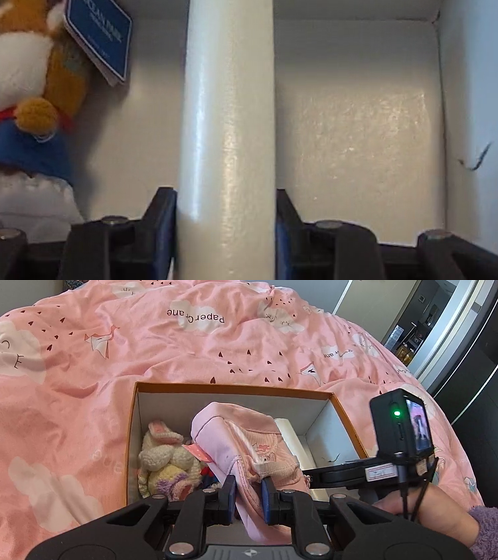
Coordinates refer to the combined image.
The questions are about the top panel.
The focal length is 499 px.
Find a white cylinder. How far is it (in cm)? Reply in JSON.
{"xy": [228, 101], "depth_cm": 13.1}
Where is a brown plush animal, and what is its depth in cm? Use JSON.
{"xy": [26, 93], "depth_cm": 19.4}
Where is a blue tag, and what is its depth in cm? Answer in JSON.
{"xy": [98, 21], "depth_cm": 22.3}
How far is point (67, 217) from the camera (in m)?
0.20
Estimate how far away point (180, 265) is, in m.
0.12
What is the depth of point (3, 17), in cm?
20.6
